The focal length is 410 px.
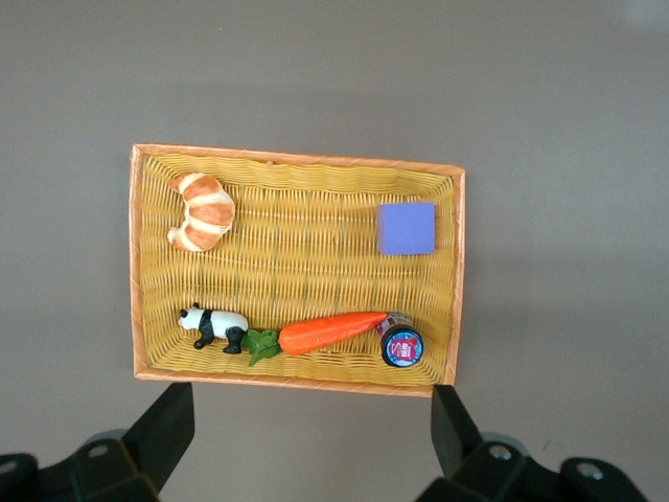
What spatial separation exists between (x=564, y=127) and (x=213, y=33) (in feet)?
1.56

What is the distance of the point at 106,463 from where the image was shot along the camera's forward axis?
0.10 m

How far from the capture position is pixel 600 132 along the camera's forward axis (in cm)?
53.6

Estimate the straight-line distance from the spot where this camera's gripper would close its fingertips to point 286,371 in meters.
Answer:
0.36

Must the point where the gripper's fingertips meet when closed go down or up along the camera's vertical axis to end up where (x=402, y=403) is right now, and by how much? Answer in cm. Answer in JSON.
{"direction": "down", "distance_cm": 14.3}

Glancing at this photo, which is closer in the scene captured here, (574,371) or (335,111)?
(335,111)

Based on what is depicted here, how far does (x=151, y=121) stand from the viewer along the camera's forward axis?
0.53 meters

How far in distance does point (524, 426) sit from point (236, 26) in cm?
66.7

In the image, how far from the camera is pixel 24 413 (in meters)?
0.56

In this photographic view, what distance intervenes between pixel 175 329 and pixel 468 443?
0.49 metres

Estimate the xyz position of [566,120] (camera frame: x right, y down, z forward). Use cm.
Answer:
(30.3, -17.9, 53.4)

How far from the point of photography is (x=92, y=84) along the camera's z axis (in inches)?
20.48

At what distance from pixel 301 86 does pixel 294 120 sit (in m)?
0.04

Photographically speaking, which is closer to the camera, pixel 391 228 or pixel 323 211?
pixel 391 228

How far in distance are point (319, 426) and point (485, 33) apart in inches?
22.50

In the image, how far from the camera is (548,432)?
1.869 ft

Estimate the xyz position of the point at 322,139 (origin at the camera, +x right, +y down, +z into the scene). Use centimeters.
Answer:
(-2.0, -15.2, 53.1)

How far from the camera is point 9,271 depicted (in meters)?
0.54

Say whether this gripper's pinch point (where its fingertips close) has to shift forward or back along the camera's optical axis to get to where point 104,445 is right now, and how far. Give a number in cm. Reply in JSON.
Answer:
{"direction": "back", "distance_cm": 5.4}

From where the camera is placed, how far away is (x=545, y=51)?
52.6 centimetres

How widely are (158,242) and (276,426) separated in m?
0.30

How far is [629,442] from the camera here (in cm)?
57.3

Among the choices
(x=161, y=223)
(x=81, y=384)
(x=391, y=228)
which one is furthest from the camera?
(x=81, y=384)

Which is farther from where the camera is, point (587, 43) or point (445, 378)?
point (587, 43)

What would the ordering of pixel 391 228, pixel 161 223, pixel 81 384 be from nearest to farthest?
1. pixel 391 228
2. pixel 161 223
3. pixel 81 384

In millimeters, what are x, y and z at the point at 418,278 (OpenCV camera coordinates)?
(107, 31, 538)

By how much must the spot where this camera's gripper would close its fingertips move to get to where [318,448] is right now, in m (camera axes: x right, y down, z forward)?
(-0.017, 0.208, 0.402)
